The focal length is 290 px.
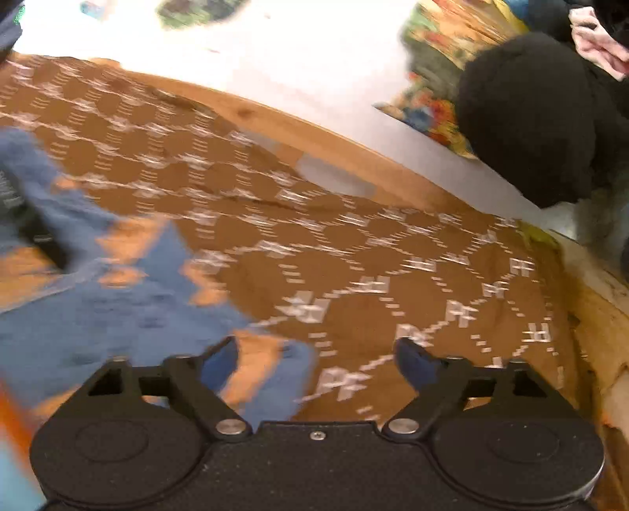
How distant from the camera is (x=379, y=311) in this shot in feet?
0.85

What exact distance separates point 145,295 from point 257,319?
0.10 metres

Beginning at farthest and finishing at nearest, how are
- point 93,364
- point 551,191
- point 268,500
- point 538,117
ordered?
1. point 551,191
2. point 538,117
3. point 93,364
4. point 268,500

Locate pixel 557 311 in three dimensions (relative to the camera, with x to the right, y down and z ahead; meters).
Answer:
(0.297, 0.051, 0.275)

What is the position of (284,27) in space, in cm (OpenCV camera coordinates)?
(-7.1, -51.2, 45.7)

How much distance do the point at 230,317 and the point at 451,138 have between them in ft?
1.79

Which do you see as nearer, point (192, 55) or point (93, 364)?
point (93, 364)

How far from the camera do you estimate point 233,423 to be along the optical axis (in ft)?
0.18

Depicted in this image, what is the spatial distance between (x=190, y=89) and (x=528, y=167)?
58.7 cm

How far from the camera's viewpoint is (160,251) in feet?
0.76

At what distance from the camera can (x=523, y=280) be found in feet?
1.01

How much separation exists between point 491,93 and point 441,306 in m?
0.28

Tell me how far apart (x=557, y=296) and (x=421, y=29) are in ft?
1.87

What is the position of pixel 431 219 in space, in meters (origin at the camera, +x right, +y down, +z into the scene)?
(0.181, -0.083, 0.445)

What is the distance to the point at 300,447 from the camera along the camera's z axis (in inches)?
1.88

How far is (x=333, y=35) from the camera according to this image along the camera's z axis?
0.46 metres

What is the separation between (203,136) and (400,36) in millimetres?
446

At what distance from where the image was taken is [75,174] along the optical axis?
0.25 metres

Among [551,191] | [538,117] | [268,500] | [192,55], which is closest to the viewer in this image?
[268,500]

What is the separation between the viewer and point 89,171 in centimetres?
27.2

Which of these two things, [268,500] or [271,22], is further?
[271,22]

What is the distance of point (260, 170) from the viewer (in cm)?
46.0

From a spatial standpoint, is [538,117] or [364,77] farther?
[364,77]
